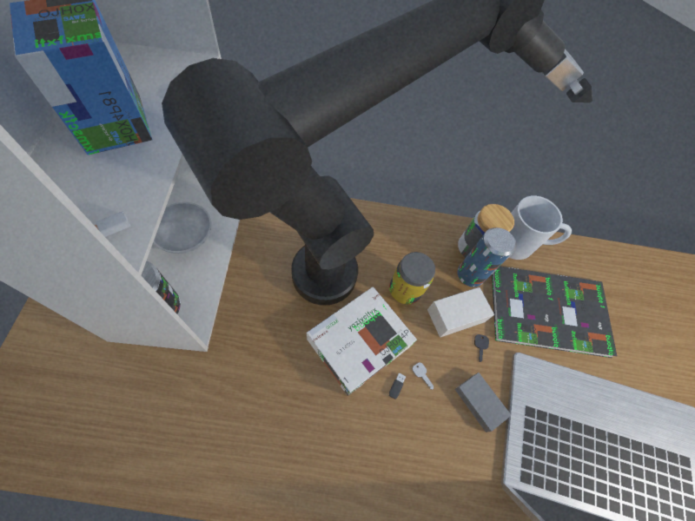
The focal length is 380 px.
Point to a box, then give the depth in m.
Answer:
(79, 71), 0.354 m

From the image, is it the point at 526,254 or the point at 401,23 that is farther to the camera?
the point at 526,254

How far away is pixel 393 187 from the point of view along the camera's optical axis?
65.57 inches

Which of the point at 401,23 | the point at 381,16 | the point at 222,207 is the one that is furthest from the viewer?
the point at 381,16

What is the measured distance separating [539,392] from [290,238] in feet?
1.66

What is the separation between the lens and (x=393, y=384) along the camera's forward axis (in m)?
0.62

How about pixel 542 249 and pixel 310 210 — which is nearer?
pixel 310 210

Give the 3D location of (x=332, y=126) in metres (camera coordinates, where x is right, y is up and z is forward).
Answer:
(-0.014, 0.127, 0.364)

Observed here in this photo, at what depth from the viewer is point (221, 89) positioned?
0.29 meters

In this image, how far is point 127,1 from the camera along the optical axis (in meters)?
0.47

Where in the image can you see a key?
(422, 373)

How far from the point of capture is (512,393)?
62.7 centimetres

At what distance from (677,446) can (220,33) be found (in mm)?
2382

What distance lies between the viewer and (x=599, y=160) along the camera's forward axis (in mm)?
1851

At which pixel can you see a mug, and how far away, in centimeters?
[538, 220], 74.6 centimeters

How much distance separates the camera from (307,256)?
59.6 centimetres

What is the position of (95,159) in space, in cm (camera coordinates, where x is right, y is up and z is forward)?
(-28.2, 11.3, 42.9)

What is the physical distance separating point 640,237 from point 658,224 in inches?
5.29

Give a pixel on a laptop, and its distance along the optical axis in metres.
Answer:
(595,448), 0.599 metres

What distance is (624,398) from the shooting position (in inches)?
25.14

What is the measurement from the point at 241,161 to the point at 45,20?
0.25 metres
